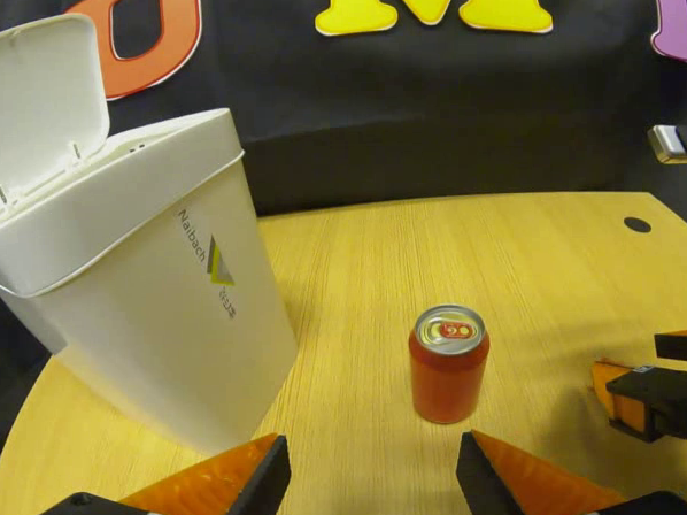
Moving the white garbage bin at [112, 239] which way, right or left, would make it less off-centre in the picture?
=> right
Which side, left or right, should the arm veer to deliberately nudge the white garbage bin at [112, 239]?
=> left
